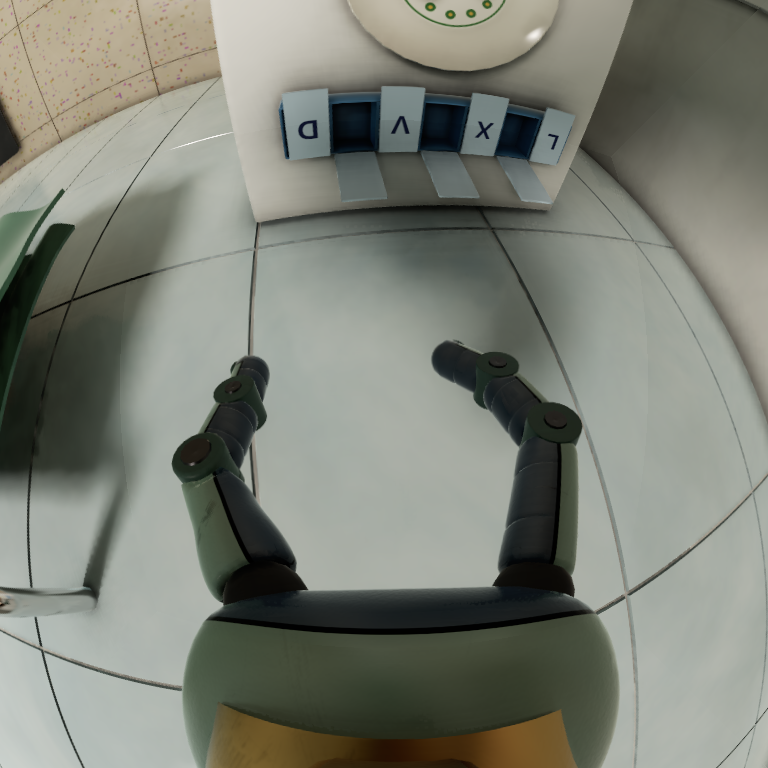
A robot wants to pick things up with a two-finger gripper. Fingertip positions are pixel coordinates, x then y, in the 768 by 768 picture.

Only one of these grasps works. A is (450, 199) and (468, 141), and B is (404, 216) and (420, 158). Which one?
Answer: A

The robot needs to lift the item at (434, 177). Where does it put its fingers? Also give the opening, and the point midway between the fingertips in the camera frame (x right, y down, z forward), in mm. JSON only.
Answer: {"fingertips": [[481, 163], [557, 176]], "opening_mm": 69, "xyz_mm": [101, -156, 196]}

